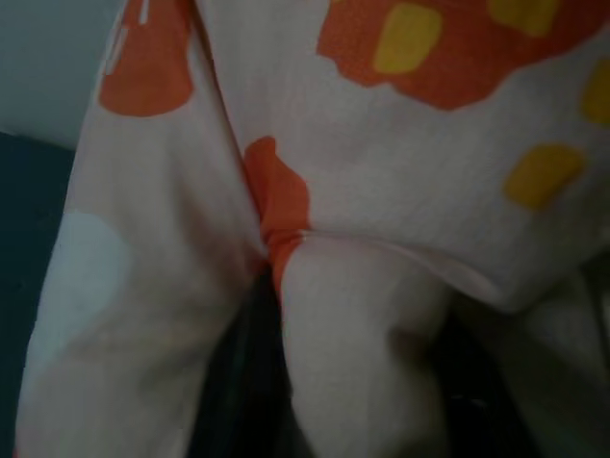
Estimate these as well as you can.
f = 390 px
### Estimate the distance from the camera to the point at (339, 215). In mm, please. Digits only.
67

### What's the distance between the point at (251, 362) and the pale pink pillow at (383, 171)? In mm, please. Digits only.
38

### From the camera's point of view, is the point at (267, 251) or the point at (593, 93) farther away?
point at (267, 251)

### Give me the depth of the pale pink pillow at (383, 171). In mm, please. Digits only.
63

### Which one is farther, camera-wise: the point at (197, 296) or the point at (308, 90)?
point at (197, 296)

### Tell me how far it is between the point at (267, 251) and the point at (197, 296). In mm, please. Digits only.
23

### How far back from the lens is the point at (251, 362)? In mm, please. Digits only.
66

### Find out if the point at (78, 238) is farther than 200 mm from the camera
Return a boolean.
false

